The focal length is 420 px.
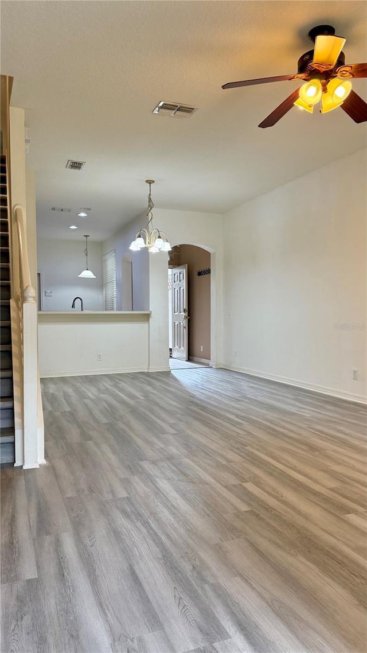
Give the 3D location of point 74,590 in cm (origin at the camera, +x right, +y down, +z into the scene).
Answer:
(-42, 102, 161)

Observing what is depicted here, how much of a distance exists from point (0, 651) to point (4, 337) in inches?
112

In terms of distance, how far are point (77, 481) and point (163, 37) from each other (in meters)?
2.94

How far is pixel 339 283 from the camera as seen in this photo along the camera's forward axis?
5051mm

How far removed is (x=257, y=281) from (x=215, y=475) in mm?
4519

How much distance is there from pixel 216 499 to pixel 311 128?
140 inches

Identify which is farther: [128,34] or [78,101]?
[78,101]

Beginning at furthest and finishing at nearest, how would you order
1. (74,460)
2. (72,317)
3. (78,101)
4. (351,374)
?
(72,317) > (351,374) > (78,101) > (74,460)

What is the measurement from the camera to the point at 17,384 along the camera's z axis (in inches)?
124

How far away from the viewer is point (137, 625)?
56.2 inches

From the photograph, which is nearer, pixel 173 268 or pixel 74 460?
pixel 74 460

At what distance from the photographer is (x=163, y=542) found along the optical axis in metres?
1.95

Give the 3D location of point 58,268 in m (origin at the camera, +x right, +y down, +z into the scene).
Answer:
(-3.29, -1.53, 10.91)

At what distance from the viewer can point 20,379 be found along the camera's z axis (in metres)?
3.03

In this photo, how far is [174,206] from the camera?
7.18 metres

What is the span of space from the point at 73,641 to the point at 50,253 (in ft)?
34.0

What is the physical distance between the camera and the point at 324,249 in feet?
17.4

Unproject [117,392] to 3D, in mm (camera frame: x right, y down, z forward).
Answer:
(-888, 888, 5621)

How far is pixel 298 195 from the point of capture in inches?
226

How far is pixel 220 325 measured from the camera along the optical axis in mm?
7934

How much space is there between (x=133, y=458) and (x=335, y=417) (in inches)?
86.2

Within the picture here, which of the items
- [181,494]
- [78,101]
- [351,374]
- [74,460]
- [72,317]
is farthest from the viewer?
[72,317]

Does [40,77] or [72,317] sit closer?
[40,77]
